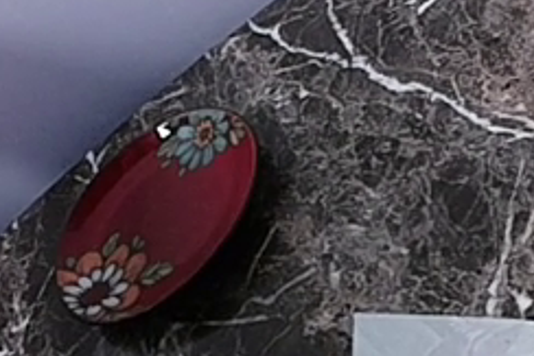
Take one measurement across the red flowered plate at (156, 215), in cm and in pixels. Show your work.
Actual size ≈ 15.6 cm
Edges: (65, 305), (246, 125)
Size in pixels = √((246 − 65)² + (305 − 125)²) = 255 px
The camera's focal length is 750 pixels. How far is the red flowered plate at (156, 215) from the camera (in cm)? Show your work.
Distance = focal length × actual size ÷ size in pixels = 750 × 15.6 ÷ 255 = 45.9 cm
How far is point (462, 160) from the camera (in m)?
0.365
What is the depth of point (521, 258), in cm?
31.8
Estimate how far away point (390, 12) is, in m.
0.461
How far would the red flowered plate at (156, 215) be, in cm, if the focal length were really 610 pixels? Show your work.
Distance = focal length × actual size ÷ size in pixels = 610 × 15.6 ÷ 255 = 37.3 cm
